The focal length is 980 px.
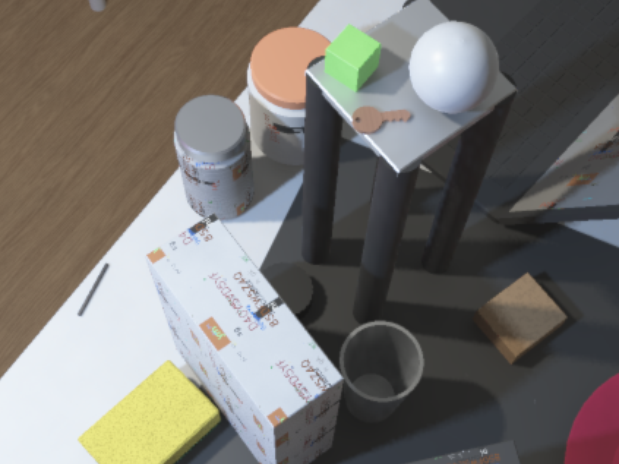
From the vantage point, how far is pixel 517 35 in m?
1.01

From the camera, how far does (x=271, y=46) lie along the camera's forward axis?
2.880ft

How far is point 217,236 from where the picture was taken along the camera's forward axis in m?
0.69

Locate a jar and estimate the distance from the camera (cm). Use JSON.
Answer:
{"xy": [214, 155], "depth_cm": 82.0}

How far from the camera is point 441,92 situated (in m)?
0.60

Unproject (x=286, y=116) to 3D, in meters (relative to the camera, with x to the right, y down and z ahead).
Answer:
(-0.020, -0.102, 0.871)

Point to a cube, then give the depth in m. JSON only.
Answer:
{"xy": [351, 57], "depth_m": 0.627}

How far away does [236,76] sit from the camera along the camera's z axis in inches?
69.35

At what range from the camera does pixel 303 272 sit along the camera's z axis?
884mm

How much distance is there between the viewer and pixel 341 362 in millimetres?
762

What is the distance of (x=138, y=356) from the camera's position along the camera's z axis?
87.3cm

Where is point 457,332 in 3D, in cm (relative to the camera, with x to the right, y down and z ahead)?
(13.5, 9.2, 88.5)
